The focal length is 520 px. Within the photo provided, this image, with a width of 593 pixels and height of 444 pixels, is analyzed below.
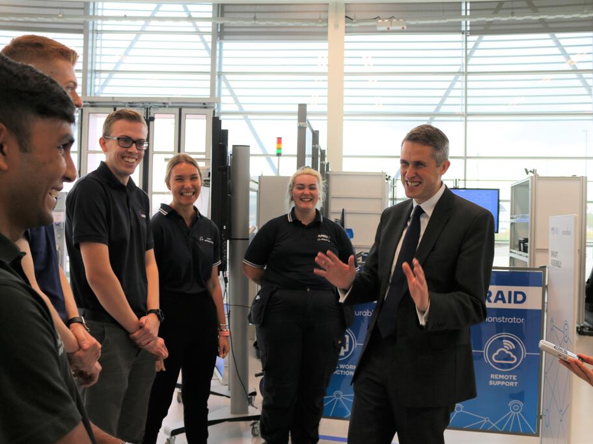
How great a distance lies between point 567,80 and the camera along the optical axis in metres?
10.4

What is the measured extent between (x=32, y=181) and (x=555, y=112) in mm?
11373

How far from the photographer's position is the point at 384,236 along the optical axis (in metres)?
2.06

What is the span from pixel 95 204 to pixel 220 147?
159 cm

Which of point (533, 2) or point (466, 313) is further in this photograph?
point (533, 2)

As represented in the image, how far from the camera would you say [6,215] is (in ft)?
2.23

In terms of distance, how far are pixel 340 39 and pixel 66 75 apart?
9278mm

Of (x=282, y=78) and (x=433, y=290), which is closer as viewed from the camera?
(x=433, y=290)

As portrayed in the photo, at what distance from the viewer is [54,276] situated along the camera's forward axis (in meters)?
1.61

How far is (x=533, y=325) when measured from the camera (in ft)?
10.6

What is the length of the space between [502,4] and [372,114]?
3.46m

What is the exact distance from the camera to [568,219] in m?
2.93

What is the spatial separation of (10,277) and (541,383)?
11.1 ft

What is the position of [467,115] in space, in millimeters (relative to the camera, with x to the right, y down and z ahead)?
(3539, -2206, 10647)

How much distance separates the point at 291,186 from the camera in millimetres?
3324

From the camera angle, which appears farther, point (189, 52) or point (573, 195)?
point (189, 52)

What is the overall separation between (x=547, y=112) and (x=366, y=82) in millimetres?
3715

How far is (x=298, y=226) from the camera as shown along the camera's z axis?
126 inches

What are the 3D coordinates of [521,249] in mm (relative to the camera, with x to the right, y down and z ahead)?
(3290, 410, 7531)

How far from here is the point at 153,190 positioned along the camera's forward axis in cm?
1027

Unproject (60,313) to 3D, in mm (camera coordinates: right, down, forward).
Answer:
(-746, 291, 1658)

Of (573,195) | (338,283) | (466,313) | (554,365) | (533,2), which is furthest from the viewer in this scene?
(533,2)

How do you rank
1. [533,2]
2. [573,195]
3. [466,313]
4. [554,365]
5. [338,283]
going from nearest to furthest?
1. [466,313]
2. [338,283]
3. [554,365]
4. [573,195]
5. [533,2]
